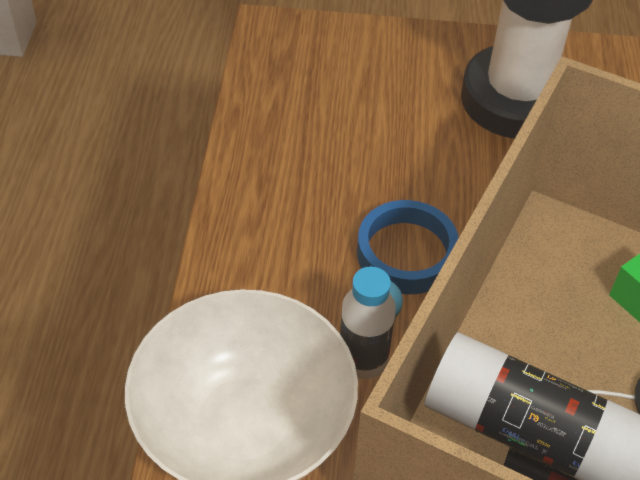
The bottle at pixel (368,321) and the bowl at pixel (241,388): distance (centimetres)? -> 13 centimetres.
Which is nearer in depth, the surface at (154,159) or the surface at (619,231)? -> The surface at (619,231).
What's the extra depth of the surface at (590,22) beyond the bottle at pixel (368,321) (centimetres)? -> 146 centimetres.
